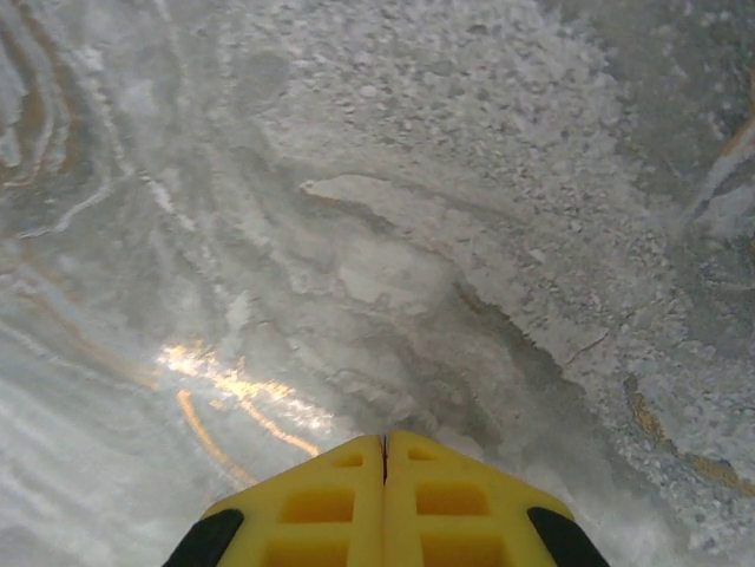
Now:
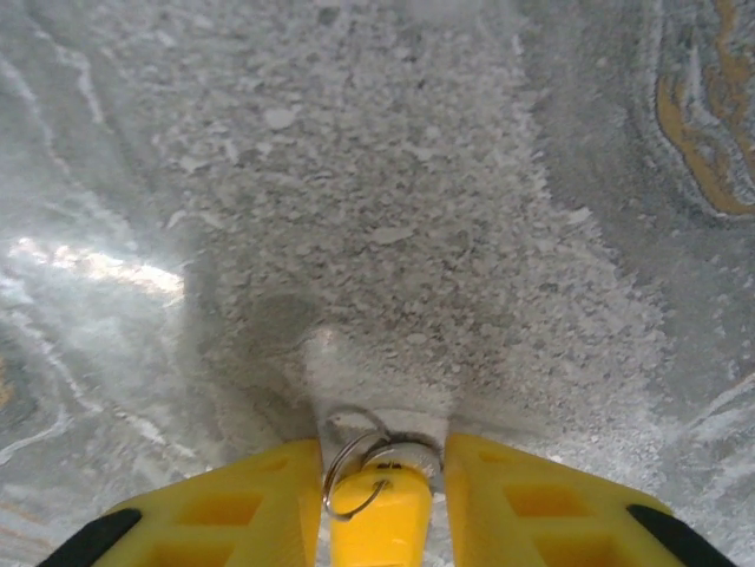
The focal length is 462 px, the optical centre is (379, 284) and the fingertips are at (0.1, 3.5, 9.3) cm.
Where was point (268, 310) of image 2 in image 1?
[253, 66]
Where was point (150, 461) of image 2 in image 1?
[161, 234]
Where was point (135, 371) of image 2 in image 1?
[158, 132]
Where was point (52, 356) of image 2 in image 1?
[107, 118]
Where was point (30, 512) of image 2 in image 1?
[72, 290]
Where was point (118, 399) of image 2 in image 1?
[144, 162]
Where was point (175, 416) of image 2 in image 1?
[182, 181]
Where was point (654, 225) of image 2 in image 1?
out of view
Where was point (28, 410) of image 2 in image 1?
[87, 173]
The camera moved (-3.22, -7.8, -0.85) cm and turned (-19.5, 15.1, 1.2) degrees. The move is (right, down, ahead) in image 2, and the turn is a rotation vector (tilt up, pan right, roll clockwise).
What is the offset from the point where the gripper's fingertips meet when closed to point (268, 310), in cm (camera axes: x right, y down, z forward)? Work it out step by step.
In image 1: (253, 66)
Lens distortion: small
With the camera's turn undone = (253, 66) rotated by (19.5, -15.1, -1.2) degrees = (33, -226)
Parallax in y = -226 - 310 = -536 px
Pixels from centre = -226 - 284 = -510 px
Depth = (focal length · move down - pixels from centre · move ahead) / parallax = (462 · (-7.8) - (-510) · (-0.85)) / (-536) = (-3603.6 - 433.5) / (-536) = -4037.1 / (-536) = 7.5 cm
Right of the camera = (x - centre x) · depth / focal length = (268 - 379) · 7.5 / 462 = -1.8 cm
Down from the camera = (y - centre y) · depth / focal length = (310 - 284) · 7.5 / 462 = 0.4 cm
From the fingertips = (right, down, depth) - fingertips = (-1.8, 0.4, 7.5) - (0.1, 3.5, 9.3) = (-1.9, -3.1, -1.8) cm
Between the fingers? no
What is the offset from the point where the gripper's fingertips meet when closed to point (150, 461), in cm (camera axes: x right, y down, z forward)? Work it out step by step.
In image 1: (161, 234)
Lens distortion: small
With the camera's turn undone = (161, 234) rotated by (19.5, -15.1, -1.2) degrees = (-57, 40)
Parallax in y = 40 - 461 = -421 px
Pixels from centre = 40 - 284 = -244 px
Depth = (focal length · move down - pixels from centre · move ahead) / parallax = (462 · (-7.8) - (-244) · (-0.85)) / (-421) = (-3603.6 - 207.4) / (-421) = -3811 / (-421) = 9.1 cm
Right of the camera = (x - centre x) · depth / focal length = (150 - 379) · 9.1 / 462 = -4.5 cm
Down from the camera = (y - centre y) · depth / focal length = (461 - 284) · 9.1 / 462 = 3.5 cm
From the fingertips = (right, down, depth) - fingertips = (-4.5, 3.5, 9.1) - (0.1, 3.5, 9.3) = (-4.6, 0.0, -0.2) cm
Between the fingers? maybe
